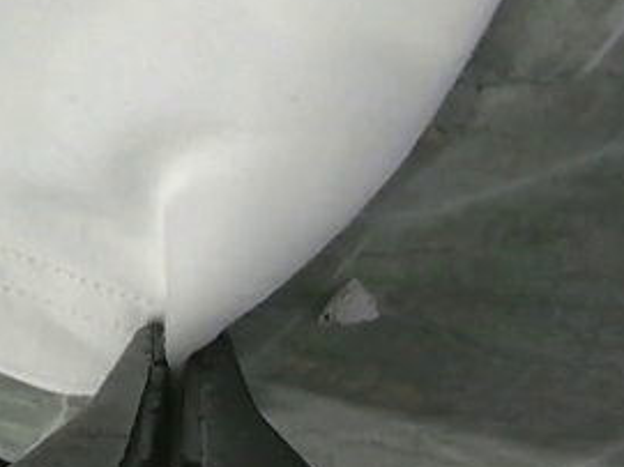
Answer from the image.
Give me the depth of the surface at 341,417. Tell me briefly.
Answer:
Roughly 6.1 inches.
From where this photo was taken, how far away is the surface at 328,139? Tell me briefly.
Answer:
Roughly 4.6 inches.
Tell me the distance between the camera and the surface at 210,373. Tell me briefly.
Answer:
Maybe 4.6 inches.
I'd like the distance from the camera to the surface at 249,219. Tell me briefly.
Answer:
About 5.0 inches.
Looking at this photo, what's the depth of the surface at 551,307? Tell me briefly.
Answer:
5.1 inches or so.
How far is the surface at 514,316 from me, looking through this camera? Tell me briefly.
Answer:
It's roughly 5.2 inches from the lens.
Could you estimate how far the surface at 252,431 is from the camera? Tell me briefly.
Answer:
3.8 inches from the camera.
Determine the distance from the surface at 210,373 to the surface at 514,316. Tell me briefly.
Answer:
I get 1.8 inches.
